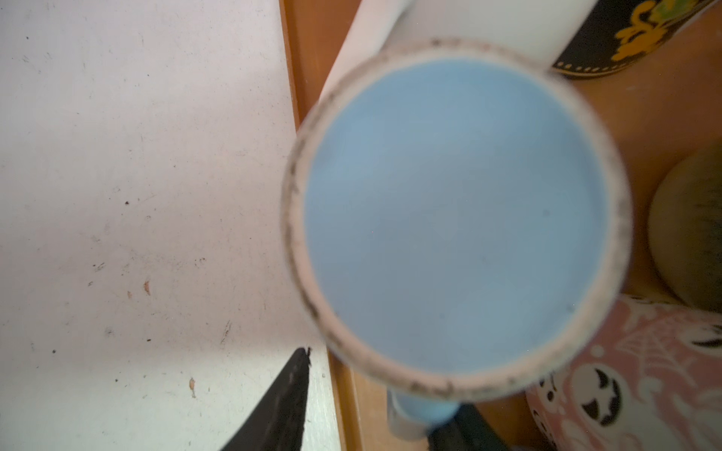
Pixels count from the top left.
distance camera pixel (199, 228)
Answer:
158 mm.
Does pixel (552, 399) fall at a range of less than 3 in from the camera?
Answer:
No.
